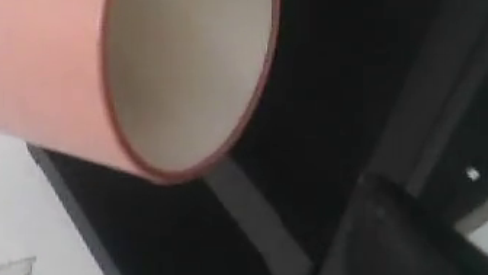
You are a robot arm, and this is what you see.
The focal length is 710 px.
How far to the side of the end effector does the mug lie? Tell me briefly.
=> I'd say 1.7 centimetres left.
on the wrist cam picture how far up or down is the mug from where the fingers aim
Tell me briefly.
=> Looks like 2.1 centimetres up.
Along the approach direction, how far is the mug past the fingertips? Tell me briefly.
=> Approximately 5.3 centimetres.
